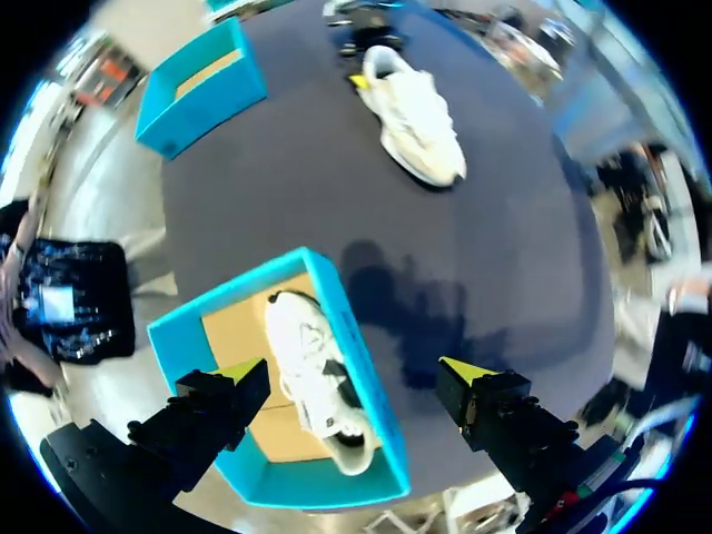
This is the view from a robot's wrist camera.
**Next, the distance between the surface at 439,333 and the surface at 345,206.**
26cm

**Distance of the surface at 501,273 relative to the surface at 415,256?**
16cm

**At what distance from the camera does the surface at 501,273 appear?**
36cm

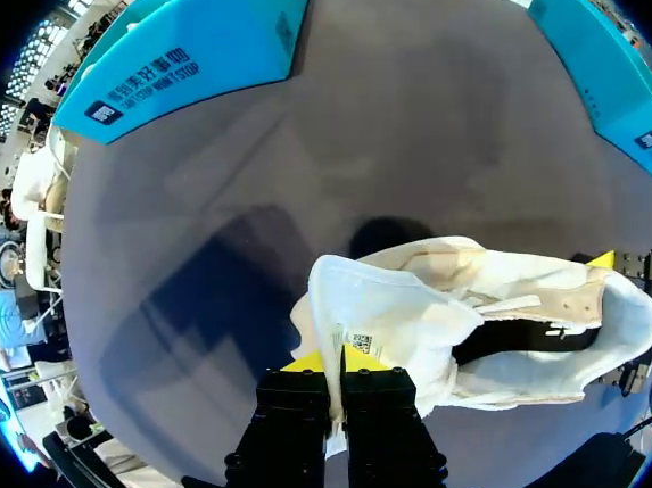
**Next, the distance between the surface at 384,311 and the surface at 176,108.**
32cm

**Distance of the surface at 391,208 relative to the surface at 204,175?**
18cm

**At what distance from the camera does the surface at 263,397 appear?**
7cm

